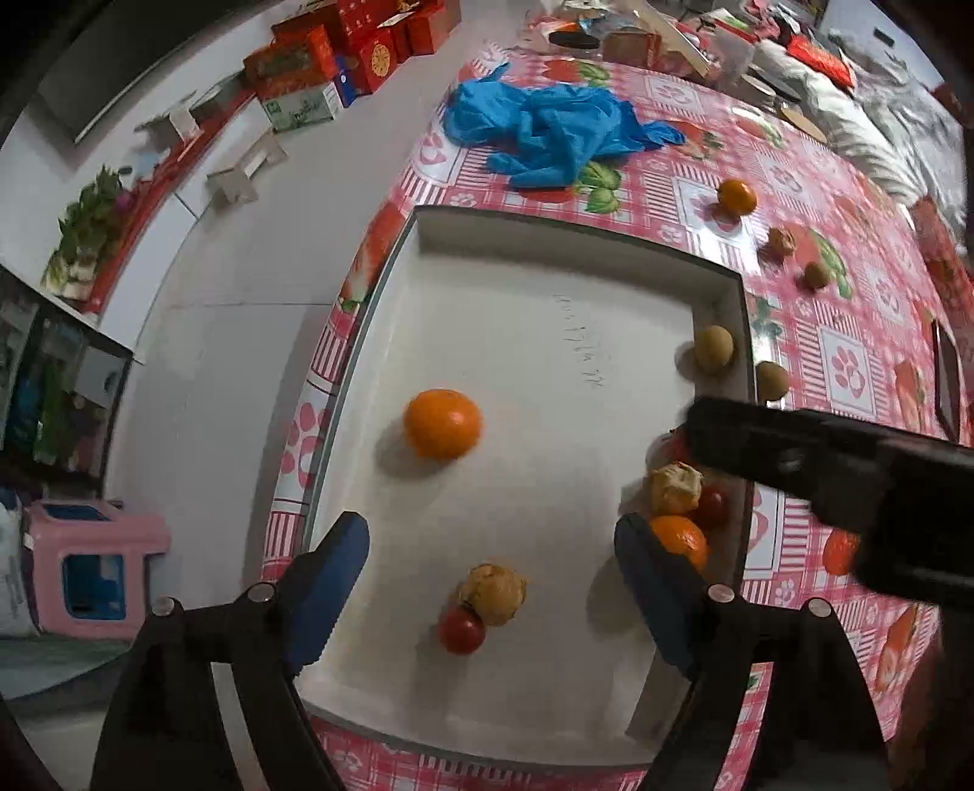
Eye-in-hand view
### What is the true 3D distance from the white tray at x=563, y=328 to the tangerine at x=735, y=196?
20.3 centimetres

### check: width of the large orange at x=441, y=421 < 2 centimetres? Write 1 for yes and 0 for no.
0

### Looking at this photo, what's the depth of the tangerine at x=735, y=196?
21.9 centimetres

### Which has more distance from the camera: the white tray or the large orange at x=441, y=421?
the white tray

